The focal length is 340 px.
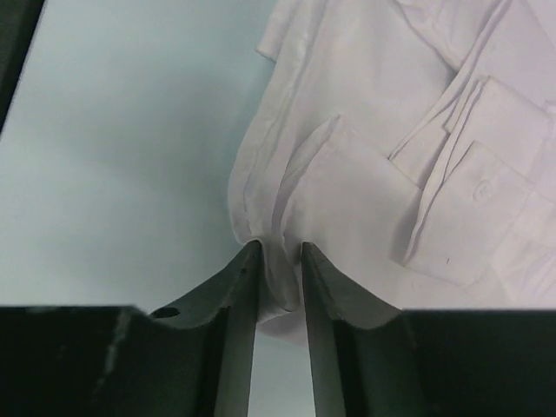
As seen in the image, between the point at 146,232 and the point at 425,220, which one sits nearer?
the point at 146,232

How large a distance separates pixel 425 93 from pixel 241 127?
9.1cm

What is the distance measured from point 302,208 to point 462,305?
0.416 ft

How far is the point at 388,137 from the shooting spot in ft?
0.520

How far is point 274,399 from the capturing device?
18.0 cm

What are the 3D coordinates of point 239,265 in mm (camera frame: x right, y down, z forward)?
(-14, 18, 114)

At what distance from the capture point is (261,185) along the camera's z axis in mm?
137

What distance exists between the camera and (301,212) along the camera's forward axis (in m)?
0.148

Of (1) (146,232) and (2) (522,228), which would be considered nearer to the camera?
(1) (146,232)

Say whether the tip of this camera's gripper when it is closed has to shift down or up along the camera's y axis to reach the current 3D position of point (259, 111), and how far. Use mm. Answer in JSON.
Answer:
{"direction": "up", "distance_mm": 56}

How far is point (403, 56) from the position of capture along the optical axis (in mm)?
151

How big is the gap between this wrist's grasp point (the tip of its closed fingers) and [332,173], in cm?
4.1

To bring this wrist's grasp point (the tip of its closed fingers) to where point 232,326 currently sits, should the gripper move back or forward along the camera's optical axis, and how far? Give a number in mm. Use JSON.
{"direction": "back", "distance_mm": 70}

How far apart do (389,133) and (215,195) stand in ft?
0.280

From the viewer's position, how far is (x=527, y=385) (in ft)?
0.099

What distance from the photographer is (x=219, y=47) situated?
0.410 ft

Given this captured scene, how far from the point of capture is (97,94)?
0.115 metres

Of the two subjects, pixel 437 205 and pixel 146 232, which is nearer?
pixel 146 232

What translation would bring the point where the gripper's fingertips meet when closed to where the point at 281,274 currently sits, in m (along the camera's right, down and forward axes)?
(0.001, 0.011, 0.000)

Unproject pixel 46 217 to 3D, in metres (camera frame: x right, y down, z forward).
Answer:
(-0.084, 0.002, 0.120)

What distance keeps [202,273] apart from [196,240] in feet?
0.051

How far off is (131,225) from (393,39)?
0.444 feet

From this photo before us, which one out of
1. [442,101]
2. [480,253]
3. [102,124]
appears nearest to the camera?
[102,124]

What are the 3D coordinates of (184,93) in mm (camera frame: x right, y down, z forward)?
(-36, -43, 125)

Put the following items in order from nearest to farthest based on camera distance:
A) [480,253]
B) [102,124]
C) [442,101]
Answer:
[102,124] < [442,101] < [480,253]

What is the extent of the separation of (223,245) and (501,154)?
15.8 cm

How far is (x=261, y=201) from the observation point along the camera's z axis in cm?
13.8
